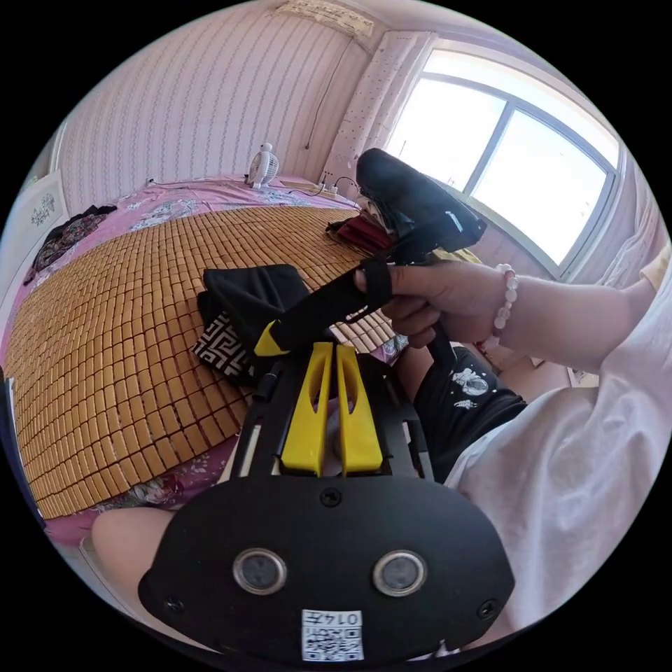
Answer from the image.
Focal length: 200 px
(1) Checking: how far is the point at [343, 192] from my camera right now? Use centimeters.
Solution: ~170.7 cm.
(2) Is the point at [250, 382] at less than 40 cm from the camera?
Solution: Yes.
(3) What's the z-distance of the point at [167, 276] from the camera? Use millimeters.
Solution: ~383 mm.
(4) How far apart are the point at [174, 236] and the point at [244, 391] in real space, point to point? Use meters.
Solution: ~0.669 m.
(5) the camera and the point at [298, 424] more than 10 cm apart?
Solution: No.
